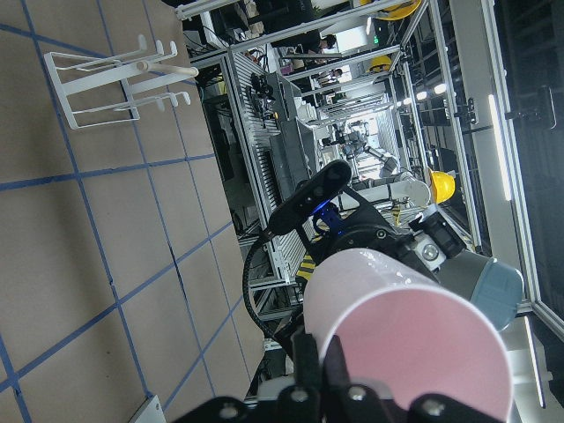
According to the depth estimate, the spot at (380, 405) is 11 cm from the camera.
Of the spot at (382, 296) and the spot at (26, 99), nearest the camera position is the spot at (382, 296).
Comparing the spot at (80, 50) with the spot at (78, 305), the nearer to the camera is the spot at (78, 305).
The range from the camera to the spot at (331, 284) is 18 cm.
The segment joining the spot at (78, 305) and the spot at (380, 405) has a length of 66 cm.
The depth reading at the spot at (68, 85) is 70 cm.
